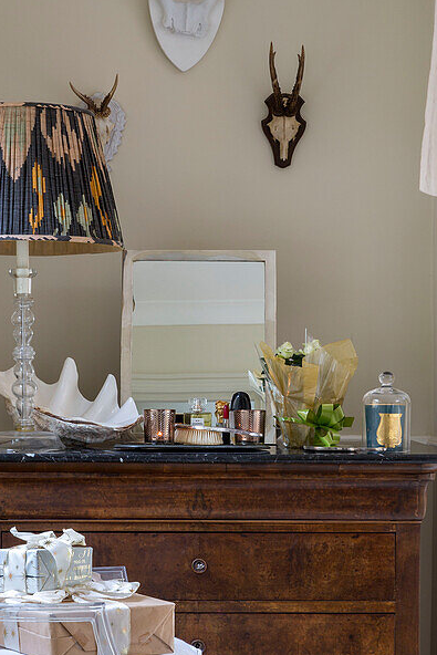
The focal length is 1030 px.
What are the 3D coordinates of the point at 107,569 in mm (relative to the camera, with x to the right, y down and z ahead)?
(-240, 524, 2214)

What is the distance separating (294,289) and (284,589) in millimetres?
921

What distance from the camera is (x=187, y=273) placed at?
2.84 meters

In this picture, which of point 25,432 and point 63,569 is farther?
point 25,432

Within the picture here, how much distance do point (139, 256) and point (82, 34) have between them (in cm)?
67

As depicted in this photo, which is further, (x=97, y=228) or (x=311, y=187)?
(x=311, y=187)

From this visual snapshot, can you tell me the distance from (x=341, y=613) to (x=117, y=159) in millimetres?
1401

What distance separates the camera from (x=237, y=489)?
7.92 feet

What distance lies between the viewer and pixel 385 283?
300 centimetres

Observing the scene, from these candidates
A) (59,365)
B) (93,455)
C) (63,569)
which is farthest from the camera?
(59,365)

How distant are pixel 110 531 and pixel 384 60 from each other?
1571mm

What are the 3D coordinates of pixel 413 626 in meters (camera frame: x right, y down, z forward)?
(0.46, 0.71, 2.43)

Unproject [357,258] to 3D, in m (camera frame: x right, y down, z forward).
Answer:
(0.40, -0.20, 3.00)

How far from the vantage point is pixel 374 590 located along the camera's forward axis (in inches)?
95.7

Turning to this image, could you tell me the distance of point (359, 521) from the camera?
244 cm

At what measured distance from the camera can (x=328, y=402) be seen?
2.62m

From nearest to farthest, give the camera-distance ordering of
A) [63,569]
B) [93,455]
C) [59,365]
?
1. [63,569]
2. [93,455]
3. [59,365]

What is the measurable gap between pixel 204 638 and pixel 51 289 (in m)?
1.10

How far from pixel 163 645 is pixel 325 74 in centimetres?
175

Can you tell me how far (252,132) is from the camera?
299 cm

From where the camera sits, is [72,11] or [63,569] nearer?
[63,569]

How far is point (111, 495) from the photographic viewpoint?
2.41 m

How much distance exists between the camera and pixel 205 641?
2396mm
